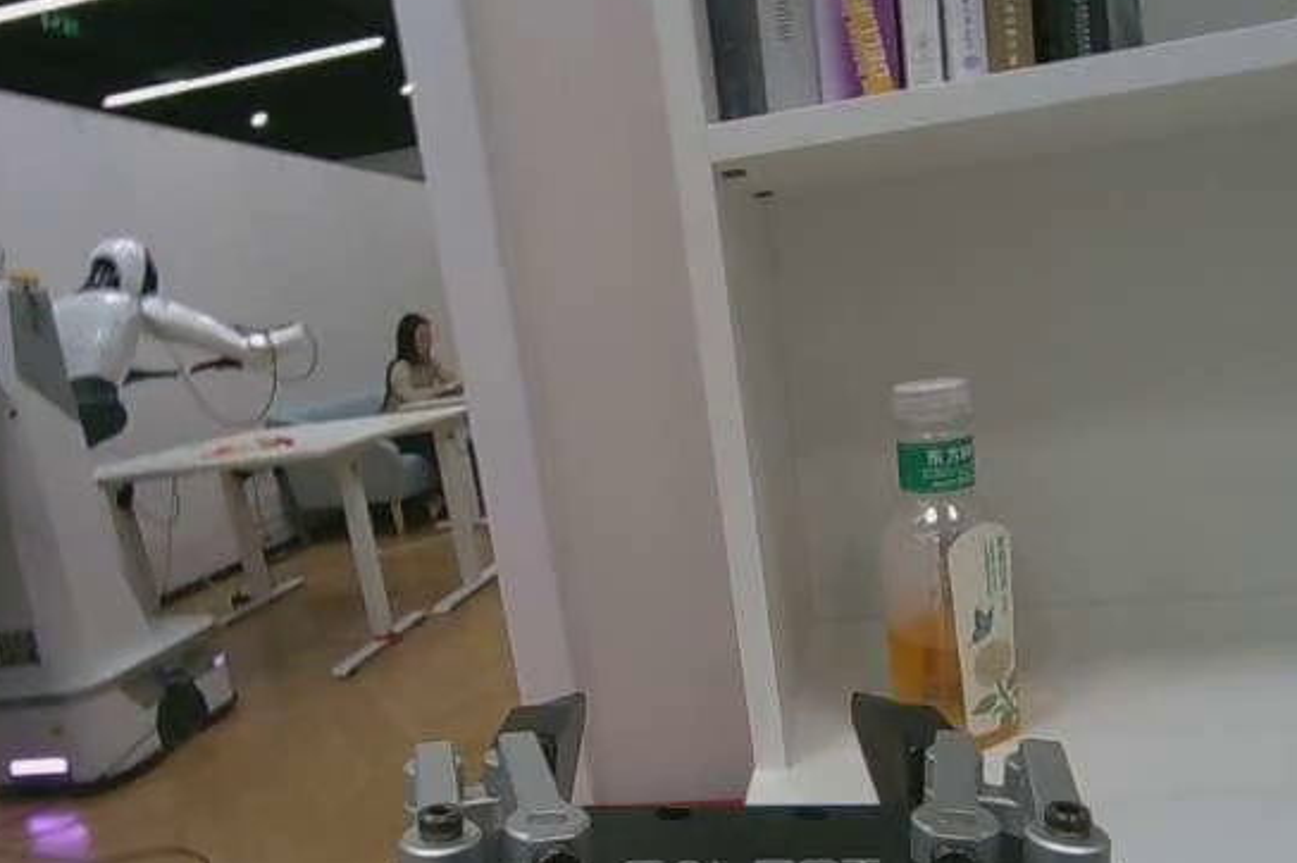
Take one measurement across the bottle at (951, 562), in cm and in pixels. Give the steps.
Physical size ≈ 6.6 cm
Edge pixels: (882, 567), (1008, 559)
Size in pixels = sqrt((1008 - 882)^2 + (567 - 559)^2) = 126 px
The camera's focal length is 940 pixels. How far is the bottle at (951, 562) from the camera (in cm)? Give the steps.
Depth = focal length * physical size / size in pixels = 940 * 6.6 / 126 = 49.2 cm
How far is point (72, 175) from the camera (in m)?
3.902
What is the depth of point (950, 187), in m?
0.660
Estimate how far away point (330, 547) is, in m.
5.027
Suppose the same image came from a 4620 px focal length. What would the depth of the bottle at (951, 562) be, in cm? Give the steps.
Depth = focal length * physical size / size in pixels = 4620 * 6.6 / 126 = 242.0 cm
